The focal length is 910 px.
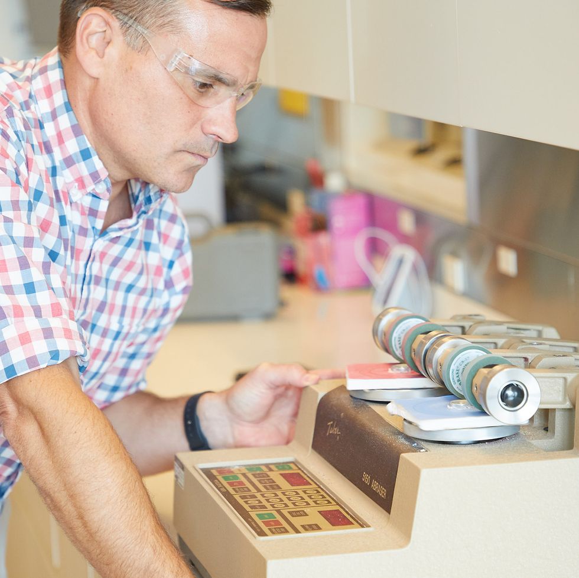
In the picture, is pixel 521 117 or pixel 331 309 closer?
pixel 521 117

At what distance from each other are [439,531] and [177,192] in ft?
1.94

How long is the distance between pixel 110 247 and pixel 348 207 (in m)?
1.83

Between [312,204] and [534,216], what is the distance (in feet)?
4.78

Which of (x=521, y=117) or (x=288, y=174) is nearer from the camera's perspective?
(x=521, y=117)

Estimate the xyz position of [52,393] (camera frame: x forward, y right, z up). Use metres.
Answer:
(0.95, -0.25, -0.11)

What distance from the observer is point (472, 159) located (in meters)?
2.24

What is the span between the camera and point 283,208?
150 inches

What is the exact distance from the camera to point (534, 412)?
2.95 ft

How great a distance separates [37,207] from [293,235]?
2447mm

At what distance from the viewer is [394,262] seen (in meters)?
2.71

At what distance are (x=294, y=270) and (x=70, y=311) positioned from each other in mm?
2387

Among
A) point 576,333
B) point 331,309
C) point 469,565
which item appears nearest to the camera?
point 469,565

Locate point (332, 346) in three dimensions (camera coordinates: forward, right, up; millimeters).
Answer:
(2510, 119, -158)

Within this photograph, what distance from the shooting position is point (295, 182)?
372 cm

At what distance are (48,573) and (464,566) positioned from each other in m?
0.91

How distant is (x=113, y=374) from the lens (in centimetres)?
144

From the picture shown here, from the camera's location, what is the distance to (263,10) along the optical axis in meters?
1.16

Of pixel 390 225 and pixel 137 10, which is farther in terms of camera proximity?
pixel 390 225

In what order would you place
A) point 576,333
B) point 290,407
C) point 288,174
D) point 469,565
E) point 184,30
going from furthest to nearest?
point 288,174
point 576,333
point 290,407
point 184,30
point 469,565

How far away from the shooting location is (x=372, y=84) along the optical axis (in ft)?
4.30

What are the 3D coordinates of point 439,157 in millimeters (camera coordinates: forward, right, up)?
(2713, 450, 394)

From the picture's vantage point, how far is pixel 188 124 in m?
1.16
